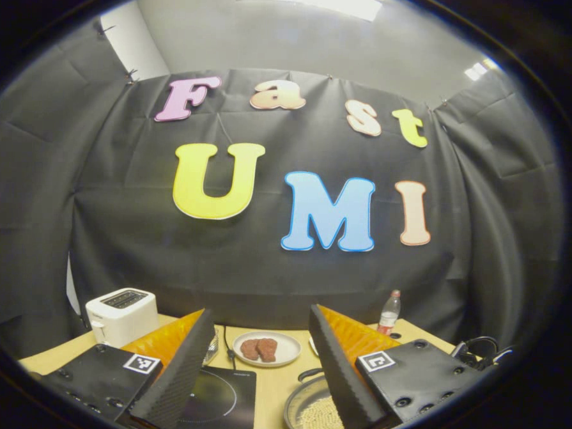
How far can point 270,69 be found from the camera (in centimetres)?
101.2

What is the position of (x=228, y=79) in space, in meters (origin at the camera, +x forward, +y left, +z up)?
(0.926, 0.299, 0.916)

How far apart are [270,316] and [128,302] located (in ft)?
1.705

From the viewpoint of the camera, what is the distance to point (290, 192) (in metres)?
0.788

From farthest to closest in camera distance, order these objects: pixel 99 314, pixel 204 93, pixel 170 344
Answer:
pixel 204 93 > pixel 99 314 > pixel 170 344

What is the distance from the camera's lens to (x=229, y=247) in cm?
72.0

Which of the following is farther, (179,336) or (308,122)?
(308,122)

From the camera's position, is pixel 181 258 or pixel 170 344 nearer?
pixel 170 344

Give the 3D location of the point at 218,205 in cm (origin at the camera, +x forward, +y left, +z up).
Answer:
(72.5, 24.9, 3.9)

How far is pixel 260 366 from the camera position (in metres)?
0.428

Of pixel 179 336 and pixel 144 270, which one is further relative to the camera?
pixel 144 270

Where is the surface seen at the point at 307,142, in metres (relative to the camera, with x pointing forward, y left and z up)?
(0.847, -0.103, 0.355)

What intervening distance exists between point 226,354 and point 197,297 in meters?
0.294

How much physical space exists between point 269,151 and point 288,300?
68.4 cm

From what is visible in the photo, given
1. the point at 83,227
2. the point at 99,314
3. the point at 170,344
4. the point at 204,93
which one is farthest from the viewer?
the point at 204,93

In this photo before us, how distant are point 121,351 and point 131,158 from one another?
3.163ft

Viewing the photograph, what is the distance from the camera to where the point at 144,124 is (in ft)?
2.485

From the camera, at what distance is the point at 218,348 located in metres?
0.470

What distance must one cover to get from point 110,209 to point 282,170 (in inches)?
30.03

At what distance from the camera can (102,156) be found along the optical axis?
0.657 metres

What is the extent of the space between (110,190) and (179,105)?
2.015 feet

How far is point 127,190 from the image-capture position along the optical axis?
665 millimetres

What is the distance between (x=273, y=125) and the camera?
33.28 inches
